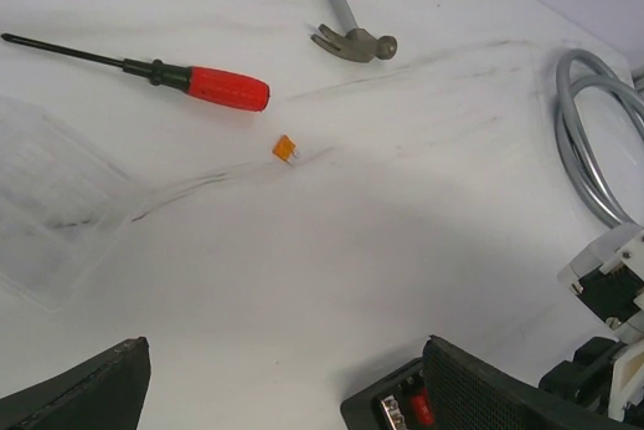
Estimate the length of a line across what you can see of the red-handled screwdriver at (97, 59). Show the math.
Real span ≈ 16.4 cm
Edge pixels: (3, 39), (268, 98)
Span in pixels = √((268 − 3)² + (98 − 39)²) = 271 px
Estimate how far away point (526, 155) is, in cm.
51.8
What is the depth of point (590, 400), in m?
0.241
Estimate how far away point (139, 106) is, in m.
0.312
